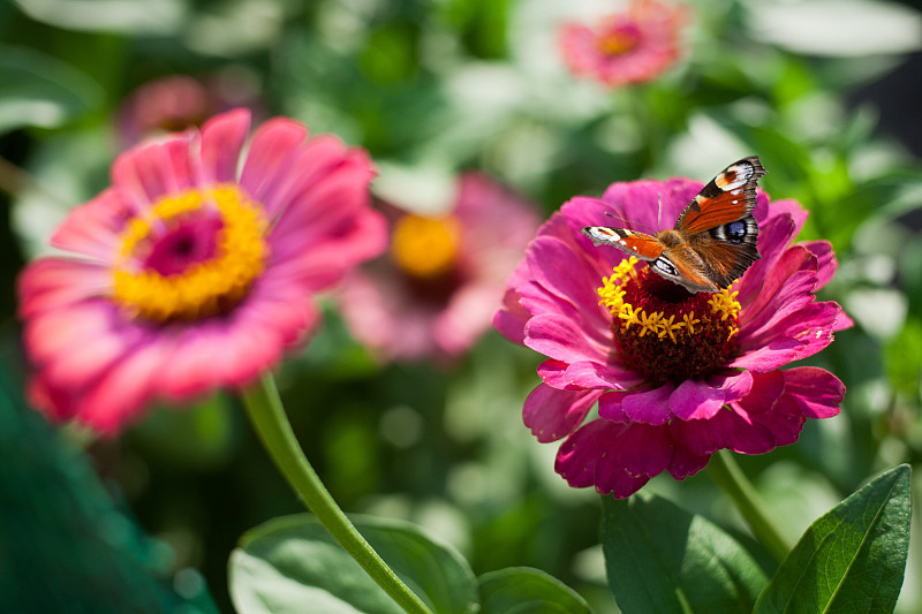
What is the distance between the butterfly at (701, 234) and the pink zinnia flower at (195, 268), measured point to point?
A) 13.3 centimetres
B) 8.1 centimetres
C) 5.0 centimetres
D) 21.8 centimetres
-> A)
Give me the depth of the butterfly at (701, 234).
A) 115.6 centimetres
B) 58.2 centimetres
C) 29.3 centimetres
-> C)
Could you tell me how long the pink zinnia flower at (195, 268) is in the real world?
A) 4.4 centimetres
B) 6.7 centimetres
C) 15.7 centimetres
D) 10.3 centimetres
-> D)
